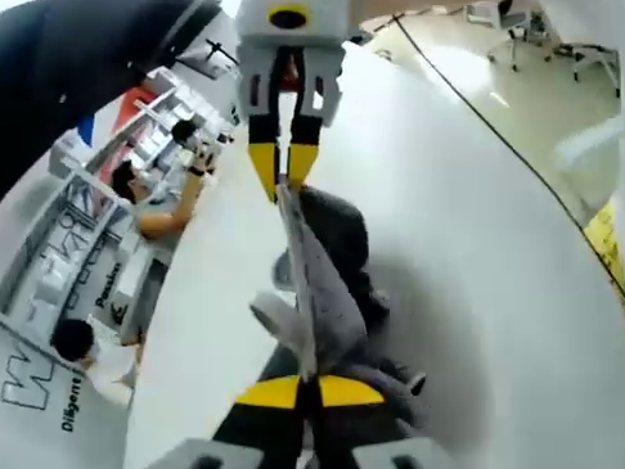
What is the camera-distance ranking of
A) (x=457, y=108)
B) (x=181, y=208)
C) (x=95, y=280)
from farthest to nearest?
(x=95, y=280) → (x=181, y=208) → (x=457, y=108)

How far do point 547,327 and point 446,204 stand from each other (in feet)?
0.659

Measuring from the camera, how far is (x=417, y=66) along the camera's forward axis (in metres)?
2.547

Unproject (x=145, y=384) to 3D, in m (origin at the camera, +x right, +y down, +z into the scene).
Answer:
(-0.553, 0.479, 0.659)

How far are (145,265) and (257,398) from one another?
262.5 cm

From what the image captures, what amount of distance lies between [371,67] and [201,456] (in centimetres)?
105.4

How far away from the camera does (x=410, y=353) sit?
23.9 centimetres

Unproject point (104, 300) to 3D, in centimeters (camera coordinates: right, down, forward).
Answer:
(-233.9, 68.2, 230.5)

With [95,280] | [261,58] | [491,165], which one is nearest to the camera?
[261,58]

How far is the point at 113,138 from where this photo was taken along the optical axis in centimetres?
261.1

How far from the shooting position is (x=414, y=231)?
332 mm

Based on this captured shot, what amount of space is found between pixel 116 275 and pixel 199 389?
300.0 centimetres

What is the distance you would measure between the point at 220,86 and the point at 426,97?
5.400 meters

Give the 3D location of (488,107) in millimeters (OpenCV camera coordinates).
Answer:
(1250, -948, 1492)

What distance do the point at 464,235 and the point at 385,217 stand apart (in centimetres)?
13.0

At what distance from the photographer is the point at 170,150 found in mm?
3820

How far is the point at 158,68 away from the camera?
13.703 ft

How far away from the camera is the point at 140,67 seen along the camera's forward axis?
3748 millimetres

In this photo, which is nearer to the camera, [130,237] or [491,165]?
[491,165]

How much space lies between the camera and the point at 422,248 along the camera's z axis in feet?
1.016

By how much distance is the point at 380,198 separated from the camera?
41.5 centimetres

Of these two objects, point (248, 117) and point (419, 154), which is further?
point (419, 154)

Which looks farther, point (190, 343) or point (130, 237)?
point (130, 237)
